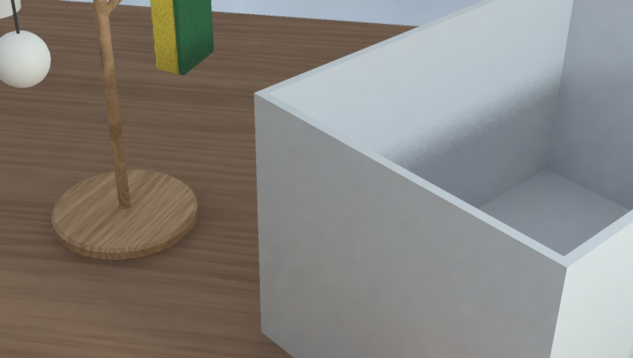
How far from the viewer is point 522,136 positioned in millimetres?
937

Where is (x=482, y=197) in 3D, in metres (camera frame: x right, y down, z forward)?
(0.160, 0.018, 0.932)

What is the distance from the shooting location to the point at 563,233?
0.903m

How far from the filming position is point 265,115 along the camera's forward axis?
26.42 inches

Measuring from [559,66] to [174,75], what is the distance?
0.472 m

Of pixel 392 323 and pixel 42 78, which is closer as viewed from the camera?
pixel 392 323

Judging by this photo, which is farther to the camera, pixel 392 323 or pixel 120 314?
pixel 120 314

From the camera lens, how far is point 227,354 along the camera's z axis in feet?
2.522

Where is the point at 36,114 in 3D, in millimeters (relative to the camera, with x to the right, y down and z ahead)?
(-314, -72, 1089)

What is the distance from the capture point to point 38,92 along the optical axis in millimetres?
1132

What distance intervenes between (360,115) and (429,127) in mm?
95

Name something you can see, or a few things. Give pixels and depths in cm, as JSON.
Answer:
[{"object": "ball", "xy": [23, 59], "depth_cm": 71.0}]

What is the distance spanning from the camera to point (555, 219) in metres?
0.922

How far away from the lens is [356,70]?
72.5 cm

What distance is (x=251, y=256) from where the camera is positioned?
2.872 ft

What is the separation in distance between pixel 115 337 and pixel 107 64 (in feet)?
0.757

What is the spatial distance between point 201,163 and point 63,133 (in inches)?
6.55
